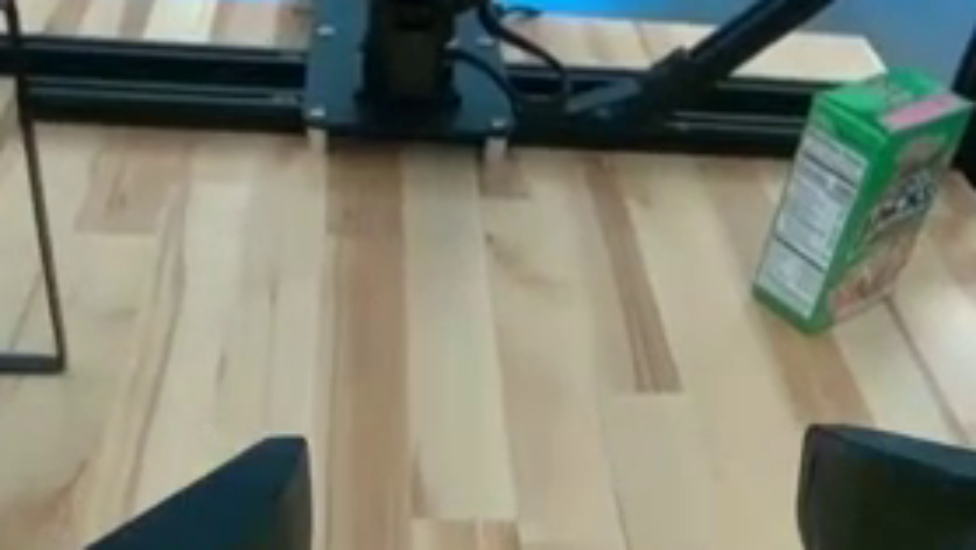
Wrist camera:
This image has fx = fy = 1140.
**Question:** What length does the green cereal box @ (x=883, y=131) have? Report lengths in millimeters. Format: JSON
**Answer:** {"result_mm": 136}

